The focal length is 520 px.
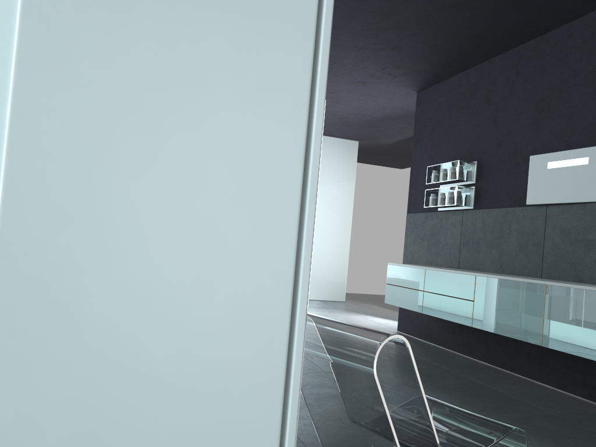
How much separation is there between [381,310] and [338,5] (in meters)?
7.04

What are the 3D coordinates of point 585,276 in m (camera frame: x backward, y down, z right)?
(-4.93, 0.40, 2.75)

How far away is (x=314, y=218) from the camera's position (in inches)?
28.8

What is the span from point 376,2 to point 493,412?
409 centimetres

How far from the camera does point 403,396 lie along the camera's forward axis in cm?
236

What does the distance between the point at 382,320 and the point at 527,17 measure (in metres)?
5.46

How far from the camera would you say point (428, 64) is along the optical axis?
6.95m

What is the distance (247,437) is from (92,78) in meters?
0.51

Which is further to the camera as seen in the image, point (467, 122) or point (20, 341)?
point (467, 122)

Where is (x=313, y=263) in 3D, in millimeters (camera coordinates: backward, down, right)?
(-11757, 665, 351)

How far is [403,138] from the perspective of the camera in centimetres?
1150

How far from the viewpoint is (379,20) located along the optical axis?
5759 mm

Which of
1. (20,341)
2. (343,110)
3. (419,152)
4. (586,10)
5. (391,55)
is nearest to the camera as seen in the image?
(20,341)

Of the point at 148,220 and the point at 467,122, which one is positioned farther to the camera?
the point at 467,122

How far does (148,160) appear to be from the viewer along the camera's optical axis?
657 millimetres

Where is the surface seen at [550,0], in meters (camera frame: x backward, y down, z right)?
(-5.00, -2.27, 2.45)

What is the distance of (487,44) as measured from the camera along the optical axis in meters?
6.14

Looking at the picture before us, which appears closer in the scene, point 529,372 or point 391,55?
point 529,372

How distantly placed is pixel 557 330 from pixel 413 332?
348 cm

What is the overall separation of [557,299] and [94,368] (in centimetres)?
443

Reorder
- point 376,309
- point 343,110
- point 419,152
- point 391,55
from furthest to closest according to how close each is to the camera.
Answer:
point 376,309, point 343,110, point 419,152, point 391,55

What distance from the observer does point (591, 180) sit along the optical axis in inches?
194

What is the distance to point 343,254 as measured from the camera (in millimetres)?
11992
